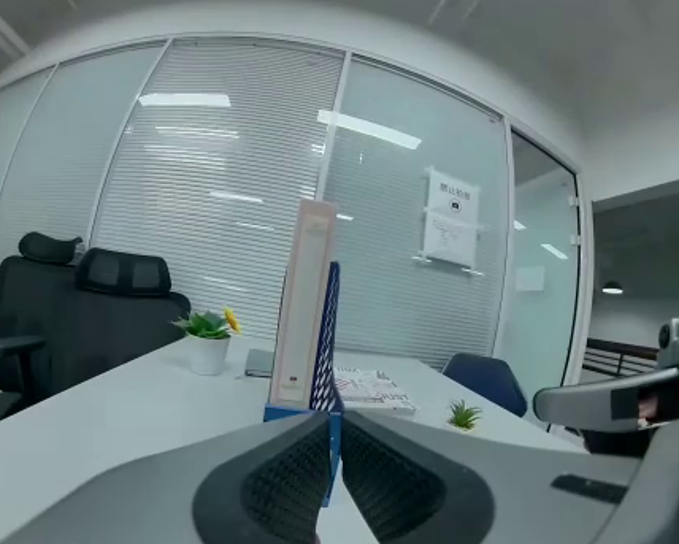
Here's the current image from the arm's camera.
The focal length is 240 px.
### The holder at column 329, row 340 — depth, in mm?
345mm

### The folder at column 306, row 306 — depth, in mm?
217mm

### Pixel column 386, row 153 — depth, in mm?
1160mm

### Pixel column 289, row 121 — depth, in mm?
1077mm

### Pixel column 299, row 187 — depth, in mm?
1055mm

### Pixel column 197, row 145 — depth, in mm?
983mm

